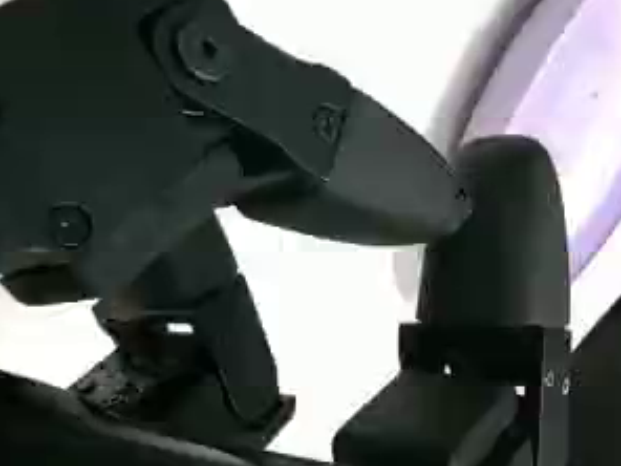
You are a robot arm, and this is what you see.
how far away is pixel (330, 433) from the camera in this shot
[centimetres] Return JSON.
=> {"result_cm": 35.8}
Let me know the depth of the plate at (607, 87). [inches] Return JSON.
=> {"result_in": 15.0}
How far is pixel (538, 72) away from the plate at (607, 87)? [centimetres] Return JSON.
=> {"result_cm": 12.8}
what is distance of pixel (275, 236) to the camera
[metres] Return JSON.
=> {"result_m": 0.258}
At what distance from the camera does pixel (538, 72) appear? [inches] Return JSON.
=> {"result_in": 10.7}
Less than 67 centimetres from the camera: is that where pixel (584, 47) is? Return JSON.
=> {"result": true}
